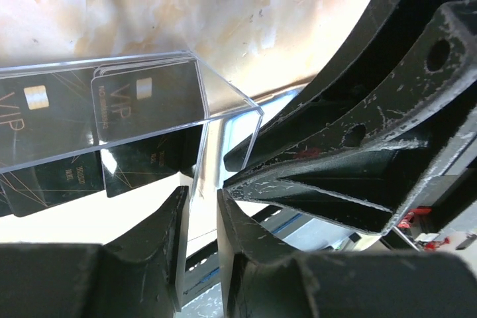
Q1. How deep is the black credit card at (29, 109) relative to the fingertips, in the gripper's pointing direction?
A1. 1.5 cm.

Q2. Need the left-right offset of the black credit card at (29, 109) wrt the fingertips.
A2. 7.5 cm left.

